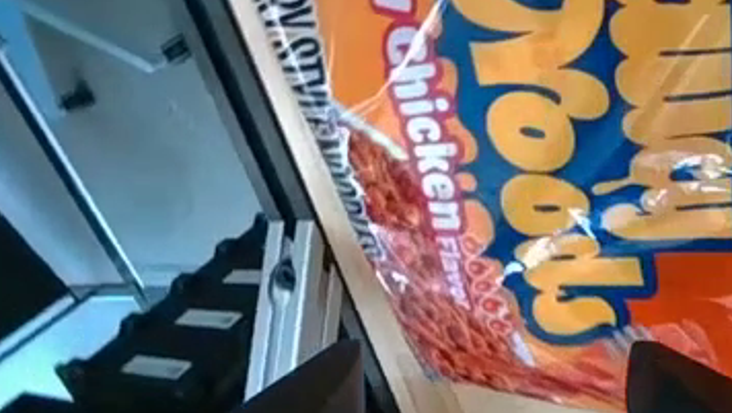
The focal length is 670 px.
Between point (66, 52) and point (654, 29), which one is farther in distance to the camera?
point (66, 52)

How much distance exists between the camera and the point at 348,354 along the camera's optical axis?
0.323 feet

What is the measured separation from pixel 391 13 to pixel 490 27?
0.70 inches

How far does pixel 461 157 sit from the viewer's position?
4.43 inches

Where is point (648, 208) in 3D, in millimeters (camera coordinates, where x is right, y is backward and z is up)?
(45, -102, 0)

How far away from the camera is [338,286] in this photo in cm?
22.4

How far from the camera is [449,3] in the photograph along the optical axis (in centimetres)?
10.4

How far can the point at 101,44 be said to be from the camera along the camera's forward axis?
1.284m

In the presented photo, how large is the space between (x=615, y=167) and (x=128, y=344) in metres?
0.354

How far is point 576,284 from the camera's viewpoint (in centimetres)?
11.5

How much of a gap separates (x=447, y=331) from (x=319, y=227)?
0.089 meters

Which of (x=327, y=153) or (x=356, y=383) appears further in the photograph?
(x=327, y=153)

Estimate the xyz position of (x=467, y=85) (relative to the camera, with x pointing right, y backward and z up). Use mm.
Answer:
(17, -107, 19)

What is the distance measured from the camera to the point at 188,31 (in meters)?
0.201

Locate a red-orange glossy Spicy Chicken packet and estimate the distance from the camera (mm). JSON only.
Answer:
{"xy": [677, 151], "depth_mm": 96}

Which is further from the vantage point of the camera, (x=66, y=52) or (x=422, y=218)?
(x=66, y=52)

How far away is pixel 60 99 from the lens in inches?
57.16

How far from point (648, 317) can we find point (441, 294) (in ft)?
0.130
